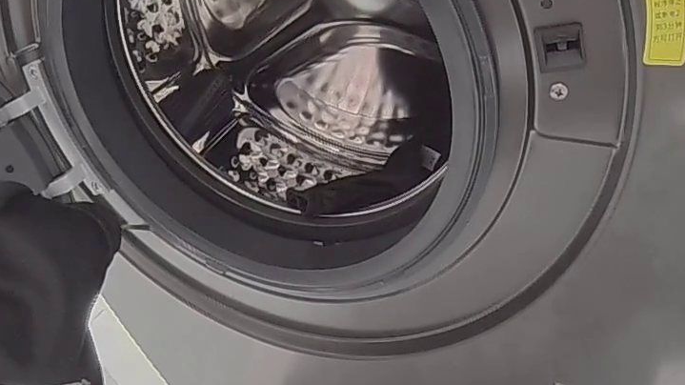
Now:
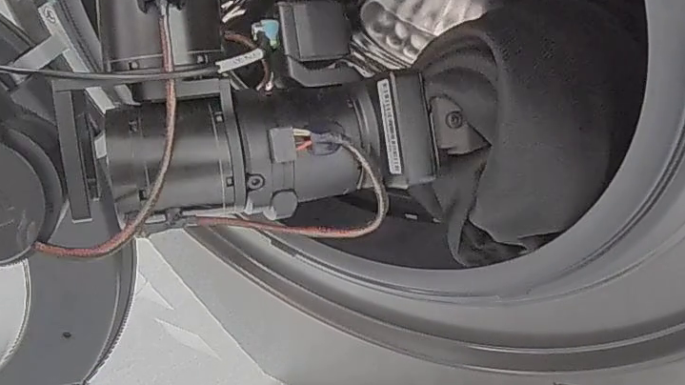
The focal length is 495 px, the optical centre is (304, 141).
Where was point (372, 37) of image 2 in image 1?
[286, 111]
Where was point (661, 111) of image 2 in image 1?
[463, 125]
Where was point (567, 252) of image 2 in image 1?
[425, 236]
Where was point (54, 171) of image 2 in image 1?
moved
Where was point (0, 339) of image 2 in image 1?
out of view
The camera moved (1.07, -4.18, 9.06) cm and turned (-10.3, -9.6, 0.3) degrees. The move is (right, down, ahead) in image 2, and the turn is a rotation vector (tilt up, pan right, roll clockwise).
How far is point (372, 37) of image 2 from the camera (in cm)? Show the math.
Match in image 1: (286, 111)
Lens distortion: small
Corrected for the turn = (286, 111) rotated by (10.3, 9.6, -0.3) degrees = (370, 19)
Shift in y = 19 - 37 = -18 px
Pixels from centre = 19 - 141 = -122 px
Depth = (focal length × move down - pixels from centre × move ahead) / shift = (495 × (-4.18) - (-122) × 9.06) / (-18) = (-2069.1 - (-1105.32)) / (-18) = -963.78 / (-18) = 53.5 cm
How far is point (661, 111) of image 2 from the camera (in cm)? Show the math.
Match in image 1: (463, 125)
Lens distortion: too large to triangulate
Depth by eye ≈ 13.0 cm
